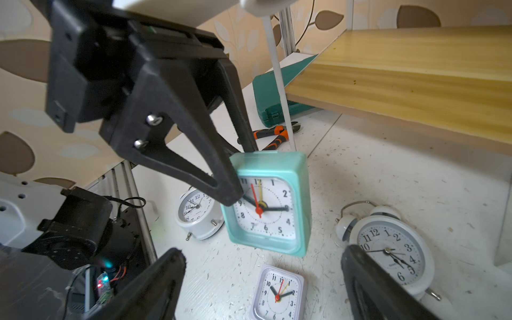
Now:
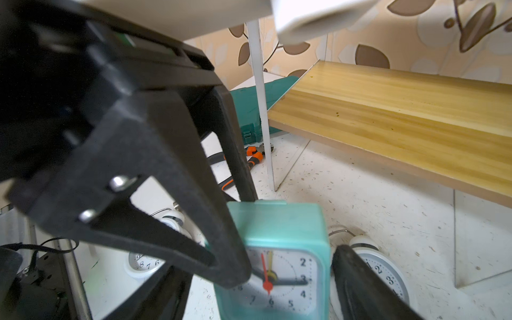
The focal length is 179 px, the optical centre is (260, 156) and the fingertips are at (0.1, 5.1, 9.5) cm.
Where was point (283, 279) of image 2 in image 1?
[271, 207]
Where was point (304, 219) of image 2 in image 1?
[286, 160]
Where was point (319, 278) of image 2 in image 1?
[292, 203]
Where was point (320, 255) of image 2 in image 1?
[290, 181]
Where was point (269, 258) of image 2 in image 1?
[259, 190]
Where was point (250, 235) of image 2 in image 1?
[242, 168]
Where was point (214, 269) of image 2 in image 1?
[215, 188]
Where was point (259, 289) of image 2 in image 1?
[256, 217]
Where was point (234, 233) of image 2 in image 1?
[228, 162]
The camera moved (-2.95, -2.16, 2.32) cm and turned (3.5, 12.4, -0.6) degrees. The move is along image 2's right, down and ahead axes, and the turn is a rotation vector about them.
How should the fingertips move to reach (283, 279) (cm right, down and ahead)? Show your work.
Same point in image 1: (271, 207)
Lens distortion: small
With the camera's turn undone = (271, 207) rotated by (-3.5, -12.4, 0.6) degrees = (231, 220)
Parallax in y = 220 - 279 = -59 px
Pixels from centre = 220 - 156 = 64 px
Depth = (focal length · move down - pixels from centre · move ahead) / parallax = (179 · (-2.16) - 64 · 2.32) / (-59) = (-386.64 - 148.48) / (-59) = -535.12 / (-59) = 9.1 cm
Right of the camera ≈ 1.2 cm
Down from the camera ≈ 5.8 cm
Offset = (right, down, depth) - fingertips = (1.2, 5.8, 9.1) - (0.1, 5.1, 9.5) = (1.1, 0.7, -0.4) cm
If I closed now, would that point be between the fingertips? yes
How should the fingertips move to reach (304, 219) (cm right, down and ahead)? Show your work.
Same point in image 1: (286, 160)
Lens distortion: small
With the camera's turn undone = (286, 160) rotated by (-3.5, -12.4, 0.6) degrees = (247, 171)
Parallax in x = 247 - 304 = -57 px
Pixels from centre = 247 - 260 = -13 px
Depth = (focal length · move right - pixels from centre · move ahead) / parallax = (179 · (-2.95) - (-13) · 2.32) / (-57) = (-528.05 - (-30.16)) / (-57) = -497.89 / (-57) = 8.7 cm
Right of the camera ≈ 2.2 cm
Down from the camera ≈ 2.8 cm
Offset = (right, down, depth) - fingertips = (2.2, 2.8, 8.7) - (0.1, 5.1, 9.5) = (2.1, -2.3, -0.8) cm
If I closed now, would that point be between the fingertips? no
